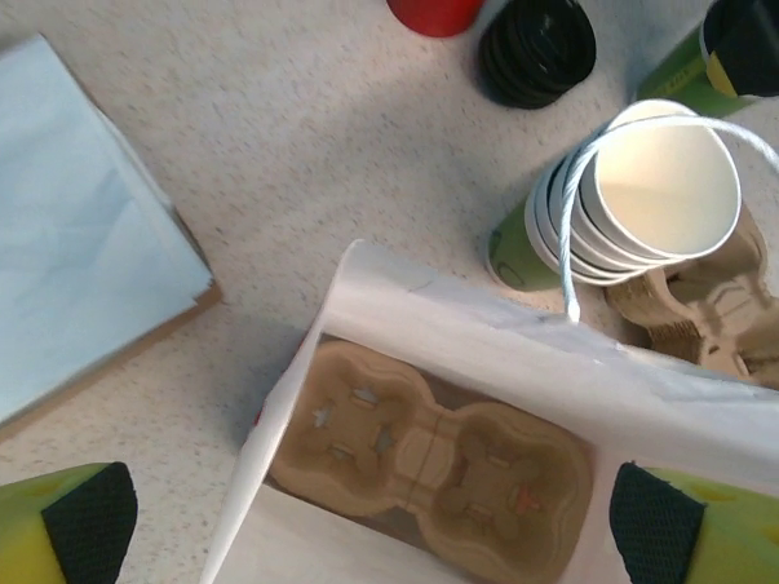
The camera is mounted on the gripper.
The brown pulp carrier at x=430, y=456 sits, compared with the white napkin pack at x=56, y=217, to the right in the photo.
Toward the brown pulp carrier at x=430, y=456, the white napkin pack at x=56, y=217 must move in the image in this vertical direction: down.
